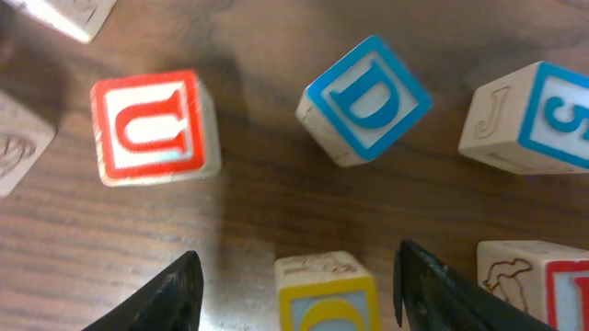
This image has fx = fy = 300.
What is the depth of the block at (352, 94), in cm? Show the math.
Real size ≈ 3.0 cm
Opposite edges: (330, 68), (393, 142)
Size in the image = √((393 − 330)² + (142 − 68)²) = 97 px
Distance from the camera = focal length × real size / size in the image = 300 × 3.0 / 97 = 9.3 cm
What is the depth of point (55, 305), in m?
0.109
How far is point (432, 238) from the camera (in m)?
0.123
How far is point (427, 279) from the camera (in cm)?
7.4
